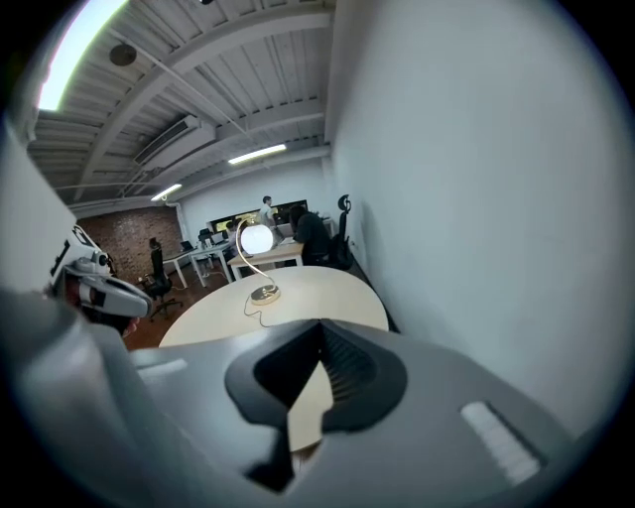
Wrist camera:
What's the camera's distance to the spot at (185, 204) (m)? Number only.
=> 3.82
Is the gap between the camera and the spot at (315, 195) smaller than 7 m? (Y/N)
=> Y.
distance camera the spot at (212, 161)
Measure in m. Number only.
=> 3.03
